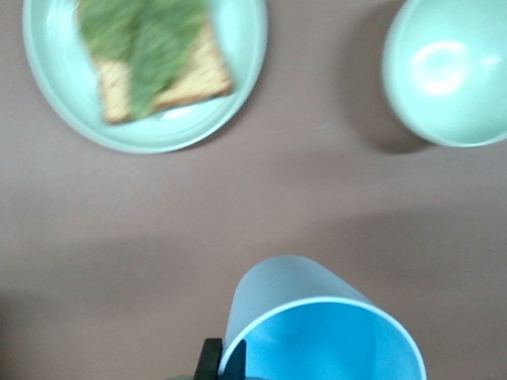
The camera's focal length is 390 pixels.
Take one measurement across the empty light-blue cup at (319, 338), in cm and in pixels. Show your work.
Real size ≈ 7.7 cm
Edges: (230, 309), (425, 373)
Apparent size = √((425 - 230)² + (373 - 309)²) = 205 px
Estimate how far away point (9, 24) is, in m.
0.338
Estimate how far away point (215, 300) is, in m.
0.392
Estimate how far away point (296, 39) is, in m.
0.342
